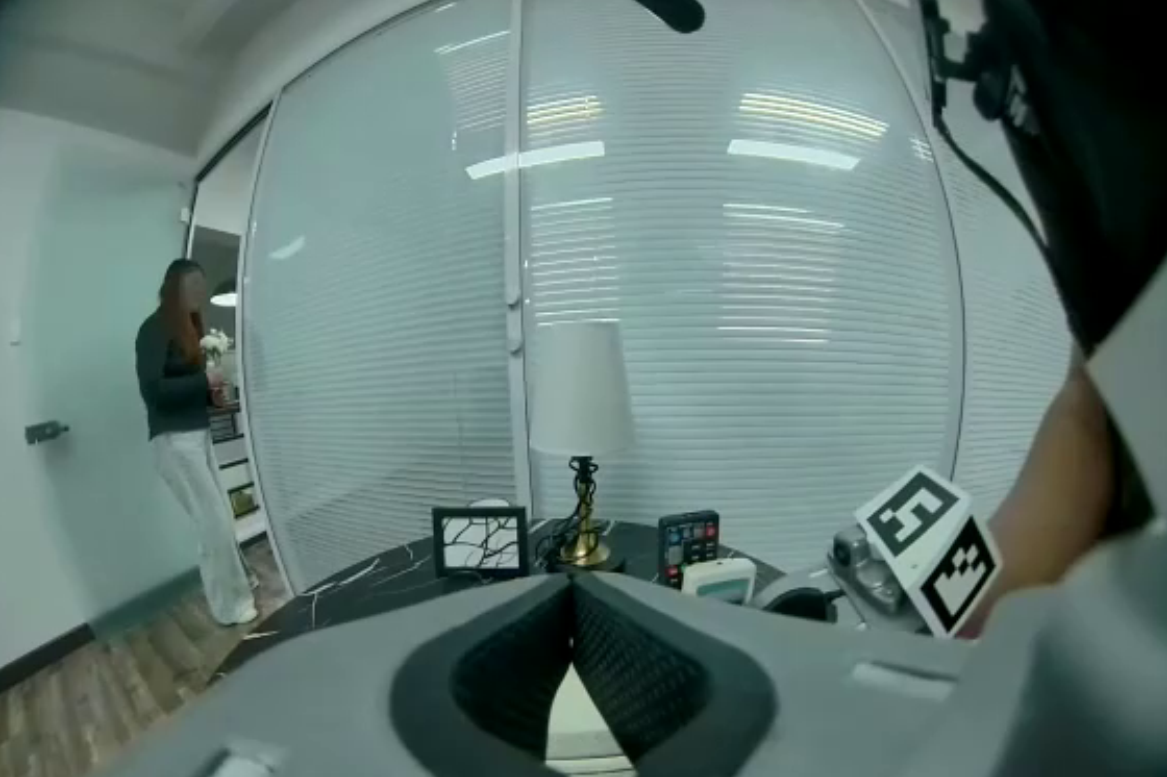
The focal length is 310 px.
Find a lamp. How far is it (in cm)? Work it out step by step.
Pixel: (580, 388)
Opposite edges: (532, 445), (632, 445)
Size in pixels = 632 - 532 = 100 px
Real size ≈ 13.4 cm
Depth = focal length · real size / size in pixels = 310 · 13.4 / 100 = 41.5 cm
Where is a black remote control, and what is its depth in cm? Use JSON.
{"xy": [690, 536], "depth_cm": 23.0}
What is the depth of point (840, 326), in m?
0.512
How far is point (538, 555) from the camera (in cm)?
47.5
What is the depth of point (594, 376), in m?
0.392
